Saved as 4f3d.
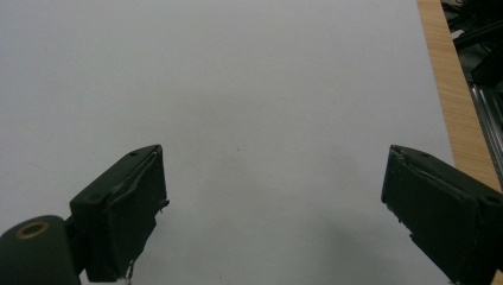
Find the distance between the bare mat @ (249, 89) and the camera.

~161 mm

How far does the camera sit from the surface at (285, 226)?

~117 mm

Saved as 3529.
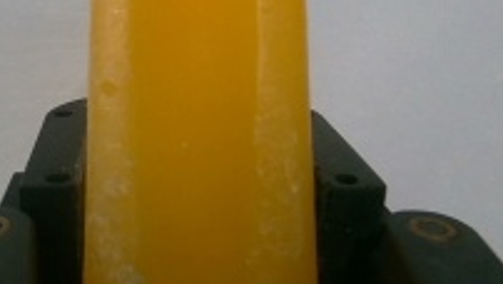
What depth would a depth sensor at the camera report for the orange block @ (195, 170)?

~75 mm

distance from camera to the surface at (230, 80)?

~78 mm

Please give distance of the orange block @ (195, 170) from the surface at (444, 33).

~106 mm

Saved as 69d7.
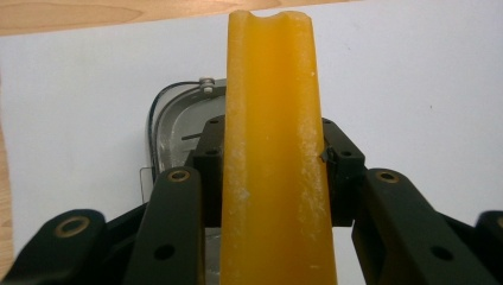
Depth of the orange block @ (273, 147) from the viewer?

~82 mm

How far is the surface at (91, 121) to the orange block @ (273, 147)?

~163 mm

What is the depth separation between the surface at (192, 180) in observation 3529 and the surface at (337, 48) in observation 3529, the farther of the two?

~75 mm

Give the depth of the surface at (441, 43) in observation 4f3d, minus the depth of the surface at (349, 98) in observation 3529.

78 mm

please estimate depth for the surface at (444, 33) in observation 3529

~157 mm

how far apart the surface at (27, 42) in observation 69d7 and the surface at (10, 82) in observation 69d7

~33 mm

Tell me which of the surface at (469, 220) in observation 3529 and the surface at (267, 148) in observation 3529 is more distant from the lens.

The surface at (469, 220) in observation 3529

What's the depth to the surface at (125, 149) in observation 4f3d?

~134 mm

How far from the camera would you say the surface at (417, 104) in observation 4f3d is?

~164 mm

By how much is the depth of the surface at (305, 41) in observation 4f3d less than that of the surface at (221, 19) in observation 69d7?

38 mm

